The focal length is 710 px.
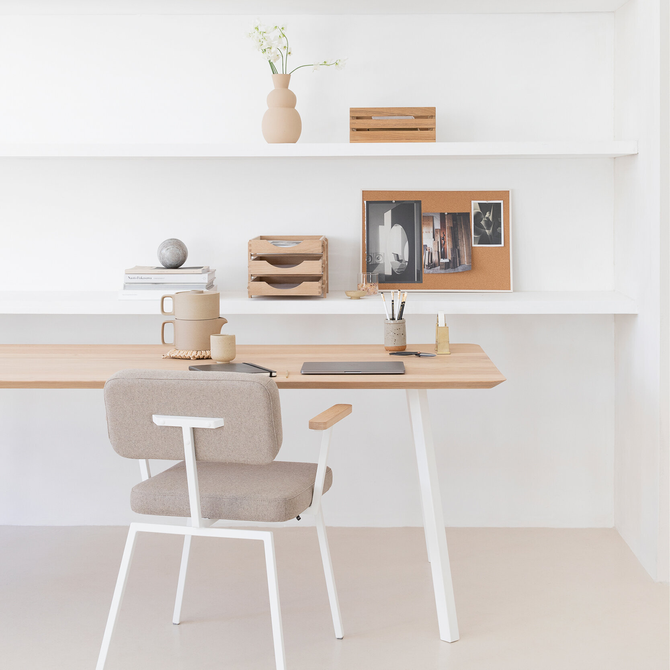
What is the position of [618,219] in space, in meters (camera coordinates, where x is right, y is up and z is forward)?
(1.11, 0.45, 2.79)

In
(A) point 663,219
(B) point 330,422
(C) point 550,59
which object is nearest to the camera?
(B) point 330,422

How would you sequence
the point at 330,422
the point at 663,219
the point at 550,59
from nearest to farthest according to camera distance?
the point at 330,422 < the point at 663,219 < the point at 550,59

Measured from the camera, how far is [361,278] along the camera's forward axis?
9.03 ft

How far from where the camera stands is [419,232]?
2836 mm

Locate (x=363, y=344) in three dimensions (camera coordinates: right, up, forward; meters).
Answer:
(0.12, -0.04, 2.88)

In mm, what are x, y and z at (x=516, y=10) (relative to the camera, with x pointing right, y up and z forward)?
(693, 1242, 2725)

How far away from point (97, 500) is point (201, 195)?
1358 mm

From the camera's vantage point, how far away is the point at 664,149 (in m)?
2.33

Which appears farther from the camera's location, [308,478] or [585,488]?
[585,488]

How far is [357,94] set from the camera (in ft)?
9.17

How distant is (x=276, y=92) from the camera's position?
8.52 ft

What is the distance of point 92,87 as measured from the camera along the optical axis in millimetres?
2822

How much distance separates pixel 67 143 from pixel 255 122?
2.43 feet

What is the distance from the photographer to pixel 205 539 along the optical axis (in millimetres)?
2844

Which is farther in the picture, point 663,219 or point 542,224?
point 542,224

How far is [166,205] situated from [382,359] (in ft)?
3.91

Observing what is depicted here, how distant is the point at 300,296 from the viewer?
8.71ft

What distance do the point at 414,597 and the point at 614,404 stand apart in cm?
118

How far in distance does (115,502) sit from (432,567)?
1485 millimetres

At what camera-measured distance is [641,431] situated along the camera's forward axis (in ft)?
8.52

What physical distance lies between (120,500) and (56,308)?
90cm

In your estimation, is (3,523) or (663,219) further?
(3,523)
